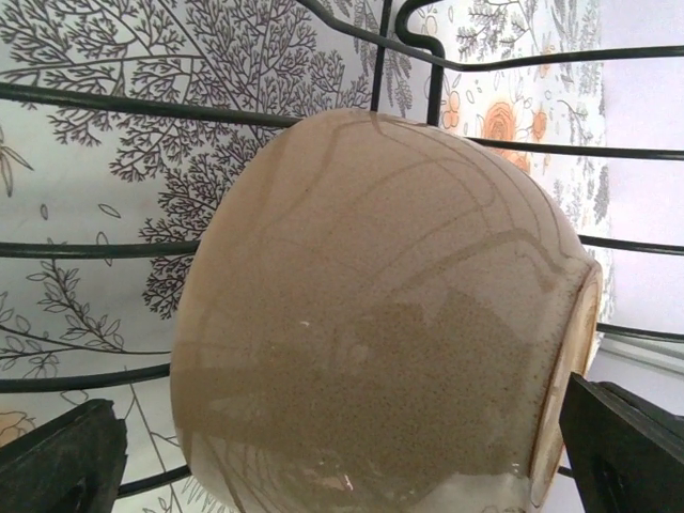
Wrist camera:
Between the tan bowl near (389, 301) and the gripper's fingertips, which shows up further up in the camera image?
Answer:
the tan bowl near (389, 301)
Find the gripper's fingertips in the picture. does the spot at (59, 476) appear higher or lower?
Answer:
lower
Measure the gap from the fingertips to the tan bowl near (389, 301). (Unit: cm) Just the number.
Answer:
3.2
